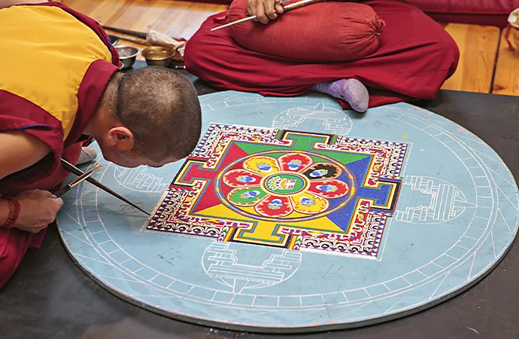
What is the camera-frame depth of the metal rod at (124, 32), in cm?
477.7
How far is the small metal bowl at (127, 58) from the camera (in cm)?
428.5
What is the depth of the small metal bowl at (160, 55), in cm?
425.8
